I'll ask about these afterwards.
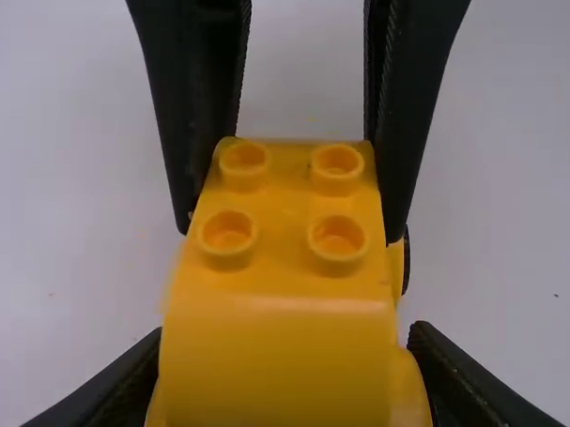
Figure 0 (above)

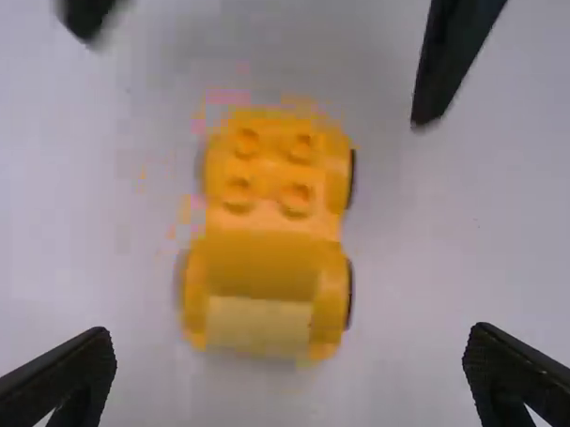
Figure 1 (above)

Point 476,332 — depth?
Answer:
3.5in
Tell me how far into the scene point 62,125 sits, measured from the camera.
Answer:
6.7in
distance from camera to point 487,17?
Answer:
3.2in
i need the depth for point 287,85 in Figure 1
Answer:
7.2in
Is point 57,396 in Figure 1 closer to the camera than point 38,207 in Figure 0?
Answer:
yep
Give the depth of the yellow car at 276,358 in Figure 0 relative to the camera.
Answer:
2.1in
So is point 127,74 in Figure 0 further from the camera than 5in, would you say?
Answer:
yep
